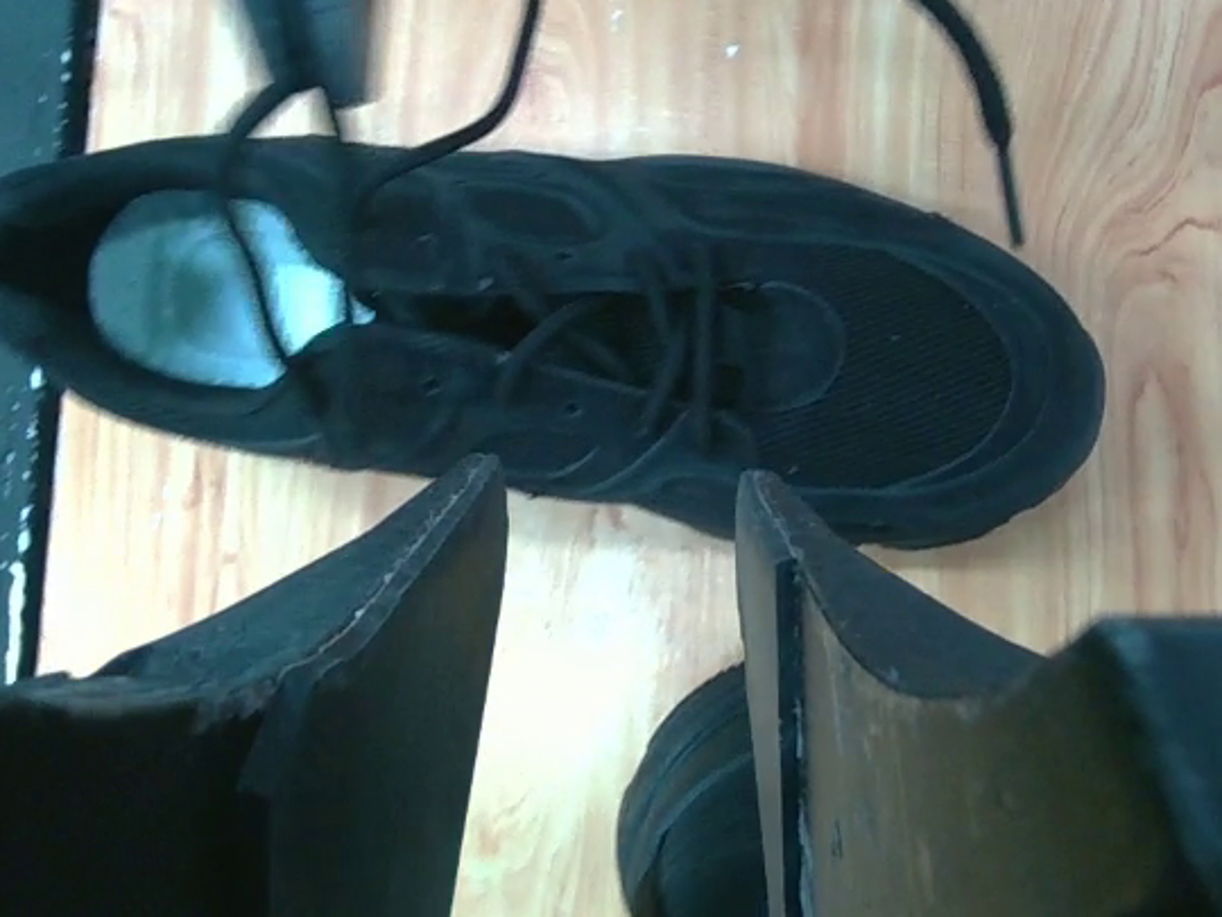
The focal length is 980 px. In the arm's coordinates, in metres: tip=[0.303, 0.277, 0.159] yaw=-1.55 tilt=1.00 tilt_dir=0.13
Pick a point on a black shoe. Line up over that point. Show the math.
Black shoe: pixel (648, 327)
Spot straight below the gripper: (685, 482)
Gap right in the image ≈ -0.008 m
Gap up in the image ≈ 0.034 m
Image right, in the arm's axes = (cos(yaw), sin(yaw)) = (cos(-1.55), sin(-1.55)) = (0.021, -1.000)
Image up, in the arm's axes = (-sin(yaw), cos(yaw)) = (1.000, 0.021)
Move = gap right × image right + gap up × image up = -0.008 × (0.021, -1.000) + 0.034 × (1.000, 0.021) = (0.034, 0.009) m
Target = tip + move = (0.303, 0.277) + (0.034, 0.009) = (0.337, 0.286) m
Length of the move = √(0.034² + 0.009²) = 0.035 m
Already lined up (within 0.02 m)? 0.035 ≥ 0.02, so no
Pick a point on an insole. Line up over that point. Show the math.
Insole: pixel (175, 311)
Spot straight below the gripper: (685, 482)
Gap right in the image ≈ -0.150 m
Gap up in the image ≈ 0.048 m
Image right, in the arm's axes = (cos(yaw), sin(yaw)) = (cos(-1.55), sin(-1.55)) = (0.021, -1.000)
Image up, in the arm's axes = (-sin(yaw), cos(yaw)) = (1.000, 0.021)
Move = gap right × image right + gap up × image up = -0.150 × (0.021, -1.000) + 0.048 × (1.000, 0.021) = (0.045, 0.151) m
Target = tip + move = (0.303, 0.277) + (0.045, 0.151) = (0.348, 0.428) m
Length of the move = √(0.045² + 0.151²) = 0.158 m
Already lined up (within 0.02 m)? 0.158 ≥ 0.02, so no
